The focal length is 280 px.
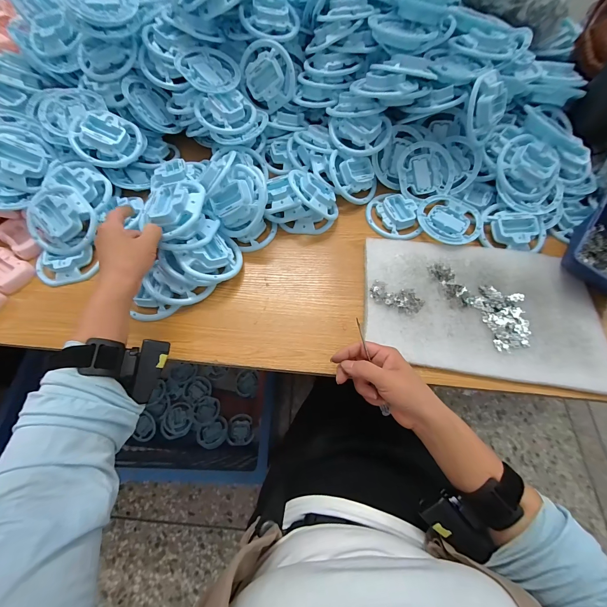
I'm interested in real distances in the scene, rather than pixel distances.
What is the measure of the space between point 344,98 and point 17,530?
0.620m

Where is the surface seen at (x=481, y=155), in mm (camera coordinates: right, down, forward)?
(298, -248, 467)

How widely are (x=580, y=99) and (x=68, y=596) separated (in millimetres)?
875

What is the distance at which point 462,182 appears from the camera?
1.599 ft

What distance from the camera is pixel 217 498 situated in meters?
0.897

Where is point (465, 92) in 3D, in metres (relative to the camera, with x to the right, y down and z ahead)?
(0.257, -0.335, 0.443)

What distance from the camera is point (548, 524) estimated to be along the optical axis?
251mm

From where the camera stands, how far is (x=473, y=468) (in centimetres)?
27.8

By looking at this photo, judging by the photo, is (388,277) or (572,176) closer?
(388,277)

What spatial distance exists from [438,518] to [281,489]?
261 millimetres

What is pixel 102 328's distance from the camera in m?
0.281

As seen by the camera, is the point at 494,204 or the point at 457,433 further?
the point at 494,204

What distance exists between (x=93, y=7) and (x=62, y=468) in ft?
2.061

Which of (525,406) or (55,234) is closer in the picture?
(55,234)

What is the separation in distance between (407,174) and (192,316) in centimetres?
43.7

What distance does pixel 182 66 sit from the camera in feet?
1.514

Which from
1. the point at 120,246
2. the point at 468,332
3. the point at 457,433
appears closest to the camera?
the point at 457,433

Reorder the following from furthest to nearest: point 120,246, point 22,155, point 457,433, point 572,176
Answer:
point 572,176, point 22,155, point 120,246, point 457,433

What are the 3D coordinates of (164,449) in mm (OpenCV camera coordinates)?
(-460, 482, 921)

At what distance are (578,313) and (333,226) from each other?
1.259ft

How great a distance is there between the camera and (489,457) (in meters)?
0.284

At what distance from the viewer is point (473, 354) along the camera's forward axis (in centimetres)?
38.2

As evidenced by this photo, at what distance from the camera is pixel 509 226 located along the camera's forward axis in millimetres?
442
